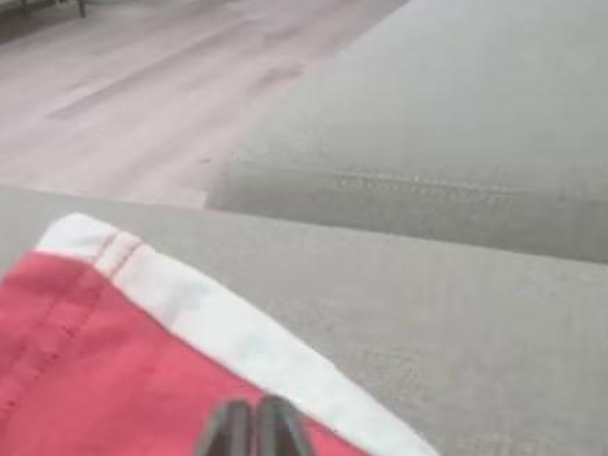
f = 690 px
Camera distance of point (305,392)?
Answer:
approx. 123 mm
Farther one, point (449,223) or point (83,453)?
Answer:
point (449,223)
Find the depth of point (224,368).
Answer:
approx. 123 mm
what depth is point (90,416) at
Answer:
approx. 114 mm
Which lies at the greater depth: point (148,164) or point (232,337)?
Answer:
point (148,164)
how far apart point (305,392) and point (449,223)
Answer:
approx. 380 mm
